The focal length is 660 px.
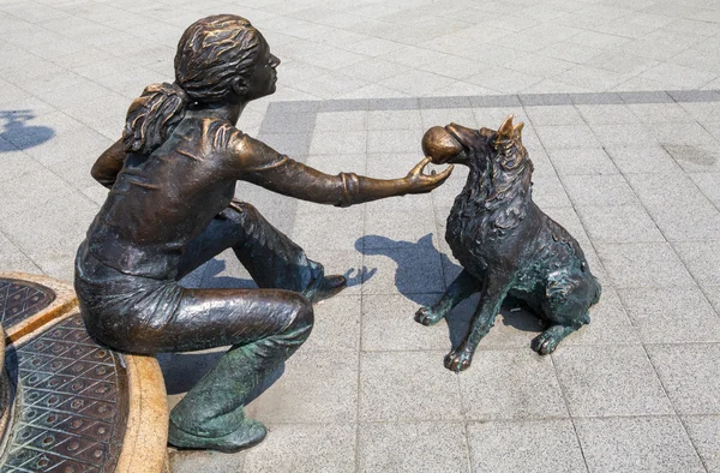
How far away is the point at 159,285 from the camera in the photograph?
9.90ft

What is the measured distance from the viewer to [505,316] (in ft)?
13.9

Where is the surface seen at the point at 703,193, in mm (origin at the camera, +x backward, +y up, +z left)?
(-5578, 359, -2896)

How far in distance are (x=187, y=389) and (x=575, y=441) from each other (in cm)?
213

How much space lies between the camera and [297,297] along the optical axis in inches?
127

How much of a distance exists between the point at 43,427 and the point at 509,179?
2.45 m

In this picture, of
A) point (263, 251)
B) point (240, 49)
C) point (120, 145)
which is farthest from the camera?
point (263, 251)

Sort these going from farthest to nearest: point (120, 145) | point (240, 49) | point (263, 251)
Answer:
point (263, 251), point (120, 145), point (240, 49)

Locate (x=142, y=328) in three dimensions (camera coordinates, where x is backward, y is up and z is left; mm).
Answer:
(-2971, -412, 977)

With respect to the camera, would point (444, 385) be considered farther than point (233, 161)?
Yes

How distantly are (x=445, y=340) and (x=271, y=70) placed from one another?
1986 millimetres

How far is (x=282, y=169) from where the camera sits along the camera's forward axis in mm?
2977

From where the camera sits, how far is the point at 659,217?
5.25m

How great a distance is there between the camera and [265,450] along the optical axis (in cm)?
340

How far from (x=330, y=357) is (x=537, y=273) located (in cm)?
131

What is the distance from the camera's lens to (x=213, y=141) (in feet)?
9.35

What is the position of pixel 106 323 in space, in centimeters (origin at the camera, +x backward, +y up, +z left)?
(-299, -39, 115)

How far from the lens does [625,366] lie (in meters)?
3.81

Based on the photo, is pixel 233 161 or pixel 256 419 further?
pixel 256 419

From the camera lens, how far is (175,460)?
3.36m

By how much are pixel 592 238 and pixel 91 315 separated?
11.8 ft

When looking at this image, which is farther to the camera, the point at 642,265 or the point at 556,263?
the point at 642,265

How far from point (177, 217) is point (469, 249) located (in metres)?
1.52
